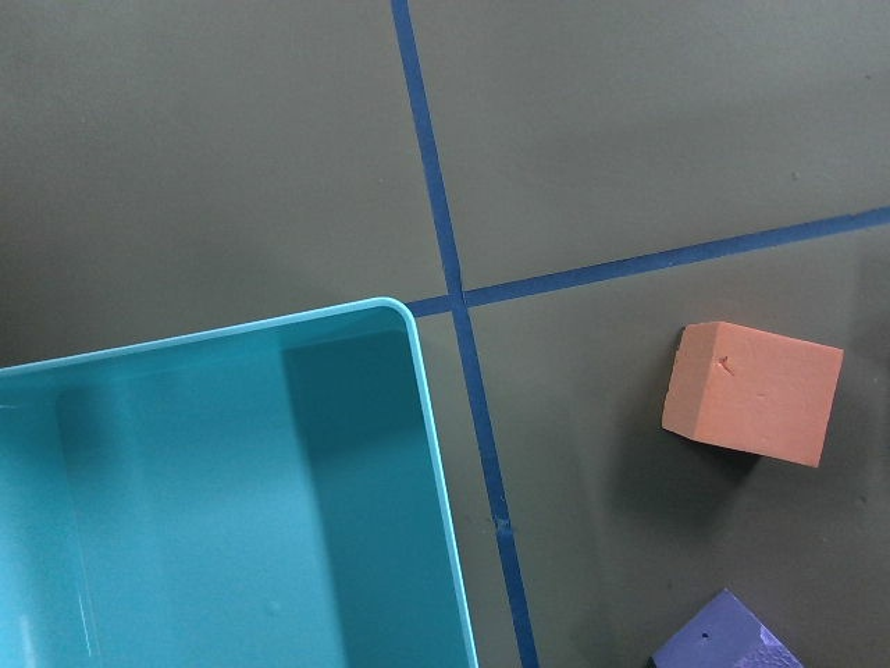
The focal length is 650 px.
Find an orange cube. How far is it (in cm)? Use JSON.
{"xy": [753, 390], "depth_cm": 32.1}
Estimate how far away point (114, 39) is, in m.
0.393
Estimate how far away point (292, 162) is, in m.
0.388
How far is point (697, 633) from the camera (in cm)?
36.3
